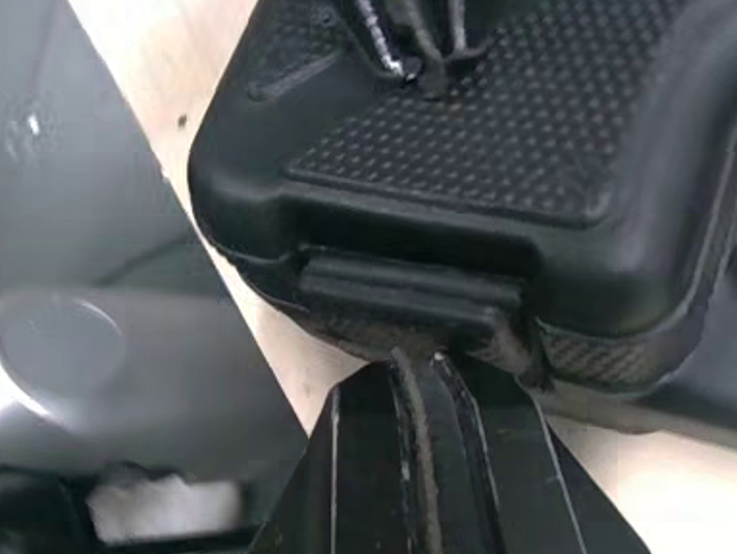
What is the depth value of pixel (568,318)?
(A) 38 millimetres (B) 79 millimetres
B
What distance is pixel (716,247) from the camera at?
(A) 9 millimetres (B) 18 millimetres (C) 82 millimetres (D) 39 millimetres
C
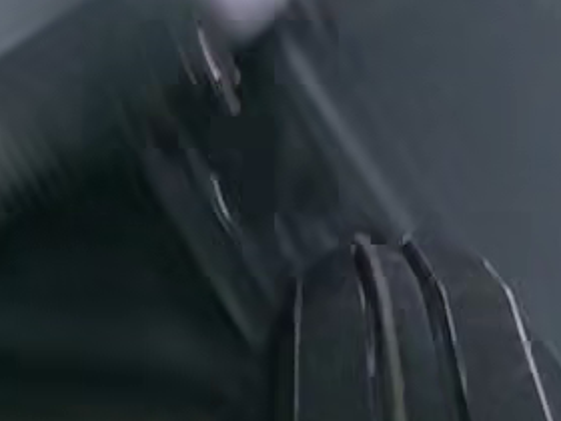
What is the depth value of pixel (503,303)?
(A) 553 millimetres (B) 278 millimetres (C) 140 millimetres (D) 71 millimetres
D
What distance is pixel (361,357) from the camera at?
(A) 120 millimetres (B) 217 millimetres (C) 391 millimetres (D) 67 millimetres
D
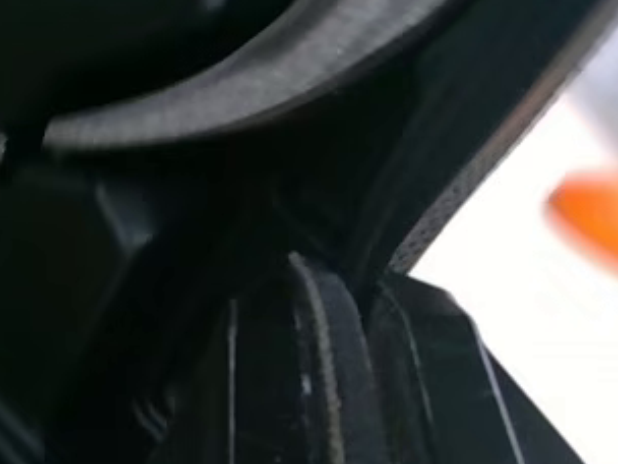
What is the depth value of pixel (238,304)?
(A) 35 millimetres (B) 76 millimetres (C) 349 millimetres (D) 162 millimetres
B
What distance is pixel (442,338) from the camera at?
(A) 72 millimetres (B) 148 millimetres
A
